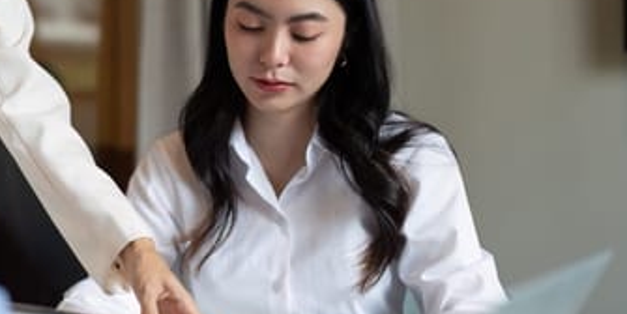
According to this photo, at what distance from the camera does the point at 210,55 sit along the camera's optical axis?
169 cm

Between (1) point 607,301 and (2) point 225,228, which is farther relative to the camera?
(1) point 607,301

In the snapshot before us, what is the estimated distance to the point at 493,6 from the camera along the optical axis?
2.55 metres

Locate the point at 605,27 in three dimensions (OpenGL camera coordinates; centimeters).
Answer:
(63, 28, -239)

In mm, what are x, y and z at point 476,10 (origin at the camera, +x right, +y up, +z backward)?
(380, 342, -2581)

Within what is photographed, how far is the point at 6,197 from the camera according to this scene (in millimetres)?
2670

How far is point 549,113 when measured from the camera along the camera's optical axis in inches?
97.2

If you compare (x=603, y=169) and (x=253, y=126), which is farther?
(x=603, y=169)

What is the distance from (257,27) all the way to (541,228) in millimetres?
1203

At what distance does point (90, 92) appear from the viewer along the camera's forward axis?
108 inches

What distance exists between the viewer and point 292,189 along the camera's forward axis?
1.58 m

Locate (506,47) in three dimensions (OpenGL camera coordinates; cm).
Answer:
(44, 25, -253)

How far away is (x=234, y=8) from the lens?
1.52 m

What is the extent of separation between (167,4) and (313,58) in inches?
46.5

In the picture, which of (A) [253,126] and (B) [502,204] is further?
(B) [502,204]

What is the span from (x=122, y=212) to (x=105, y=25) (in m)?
1.53

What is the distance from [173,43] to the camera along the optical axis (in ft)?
8.60

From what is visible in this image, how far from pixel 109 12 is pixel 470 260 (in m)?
1.58

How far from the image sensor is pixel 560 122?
245 cm

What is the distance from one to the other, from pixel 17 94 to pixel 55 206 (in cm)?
16

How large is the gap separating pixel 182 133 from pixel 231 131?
9cm
